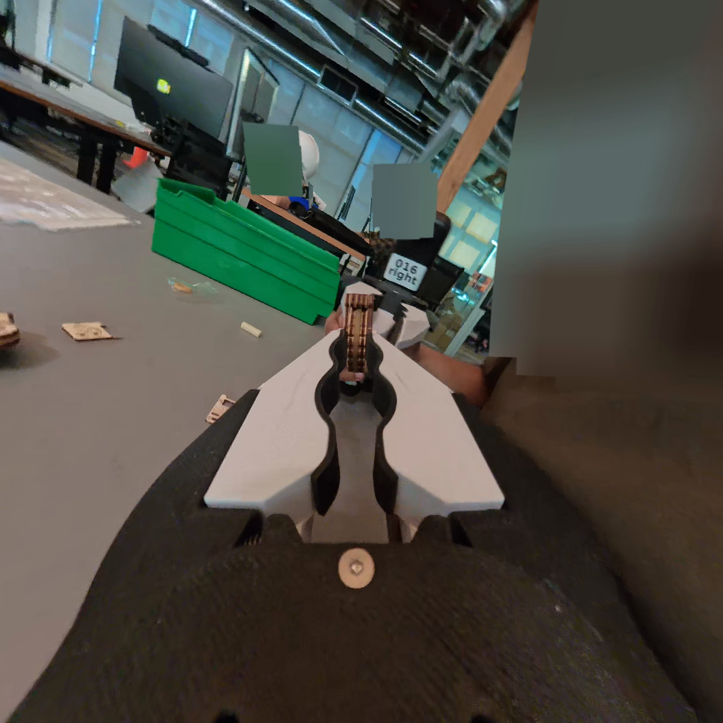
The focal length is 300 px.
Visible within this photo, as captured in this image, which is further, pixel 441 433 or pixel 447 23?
pixel 447 23

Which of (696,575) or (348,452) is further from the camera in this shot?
(348,452)

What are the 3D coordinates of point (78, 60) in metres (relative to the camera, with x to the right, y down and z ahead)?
(-4.636, -4.932, 4.969)

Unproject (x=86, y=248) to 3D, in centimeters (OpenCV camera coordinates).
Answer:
(-33.1, -13.6, 36.5)

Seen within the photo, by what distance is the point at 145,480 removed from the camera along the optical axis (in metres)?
0.171

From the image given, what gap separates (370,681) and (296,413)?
0.188 ft

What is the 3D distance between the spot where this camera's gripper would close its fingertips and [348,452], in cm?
16.3

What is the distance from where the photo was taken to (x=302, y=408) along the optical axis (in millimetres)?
88

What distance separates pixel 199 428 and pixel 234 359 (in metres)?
0.113

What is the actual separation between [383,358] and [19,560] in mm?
166

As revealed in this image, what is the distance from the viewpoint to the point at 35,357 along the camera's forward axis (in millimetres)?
203

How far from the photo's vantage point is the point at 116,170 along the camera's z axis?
13.010 feet

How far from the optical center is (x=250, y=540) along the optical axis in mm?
60

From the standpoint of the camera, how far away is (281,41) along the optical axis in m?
4.668

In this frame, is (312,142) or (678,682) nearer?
(678,682)

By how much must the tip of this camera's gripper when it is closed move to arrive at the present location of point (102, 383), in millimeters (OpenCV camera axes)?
(-182, 30, 60)

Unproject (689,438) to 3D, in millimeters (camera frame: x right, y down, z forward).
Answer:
(176, 41, 163)

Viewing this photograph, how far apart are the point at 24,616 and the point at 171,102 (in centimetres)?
637.0

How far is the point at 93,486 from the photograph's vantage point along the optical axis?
0.512ft

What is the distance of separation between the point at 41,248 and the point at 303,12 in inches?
211.81

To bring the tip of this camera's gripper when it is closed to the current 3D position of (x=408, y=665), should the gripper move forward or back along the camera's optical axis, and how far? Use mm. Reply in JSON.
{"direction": "back", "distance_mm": 112}

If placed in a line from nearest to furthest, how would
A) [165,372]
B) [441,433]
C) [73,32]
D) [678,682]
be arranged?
[441,433] < [678,682] < [165,372] < [73,32]

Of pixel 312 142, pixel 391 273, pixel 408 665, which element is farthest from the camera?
pixel 312 142

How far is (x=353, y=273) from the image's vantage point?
192.9 centimetres

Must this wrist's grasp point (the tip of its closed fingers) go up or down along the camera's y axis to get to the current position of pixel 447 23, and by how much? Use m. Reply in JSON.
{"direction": "up", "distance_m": 3.475}

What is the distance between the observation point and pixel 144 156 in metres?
3.452

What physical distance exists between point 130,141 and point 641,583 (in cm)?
322.9
